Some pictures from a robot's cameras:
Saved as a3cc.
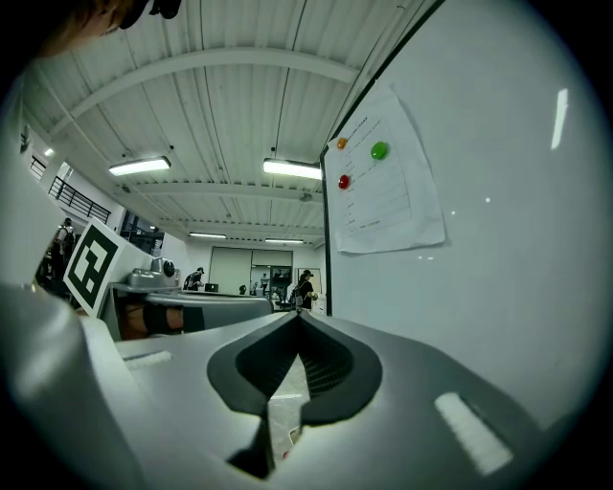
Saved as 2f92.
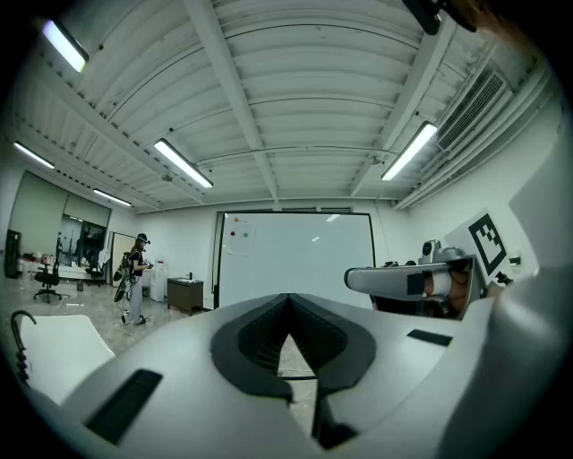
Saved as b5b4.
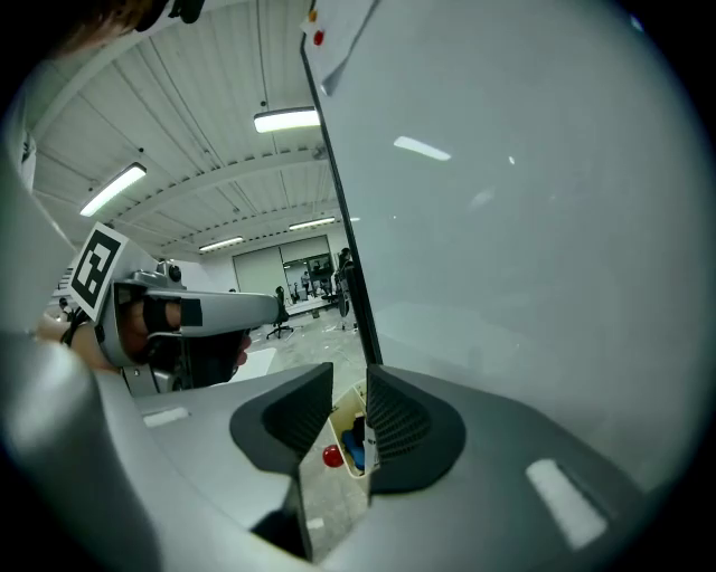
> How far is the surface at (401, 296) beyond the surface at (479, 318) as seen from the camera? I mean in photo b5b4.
0.08 meters
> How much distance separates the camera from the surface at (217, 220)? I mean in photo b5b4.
2.92 meters
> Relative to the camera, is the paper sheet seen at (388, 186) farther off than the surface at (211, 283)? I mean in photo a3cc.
no
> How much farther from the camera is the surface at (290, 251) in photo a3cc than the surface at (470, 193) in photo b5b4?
4.57 meters
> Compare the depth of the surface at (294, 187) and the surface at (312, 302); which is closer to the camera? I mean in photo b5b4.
the surface at (294, 187)
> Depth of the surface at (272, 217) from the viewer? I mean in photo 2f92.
1.03 meters
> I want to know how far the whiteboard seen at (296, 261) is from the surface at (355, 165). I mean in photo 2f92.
2.14 meters
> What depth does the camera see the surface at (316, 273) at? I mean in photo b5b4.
4.33 meters
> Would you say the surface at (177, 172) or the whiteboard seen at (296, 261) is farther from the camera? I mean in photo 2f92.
the surface at (177, 172)
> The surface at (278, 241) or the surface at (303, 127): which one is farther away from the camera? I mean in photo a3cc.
the surface at (278, 241)
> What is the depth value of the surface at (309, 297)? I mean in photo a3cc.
2.69 meters
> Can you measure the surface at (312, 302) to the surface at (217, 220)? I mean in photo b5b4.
3.07 meters
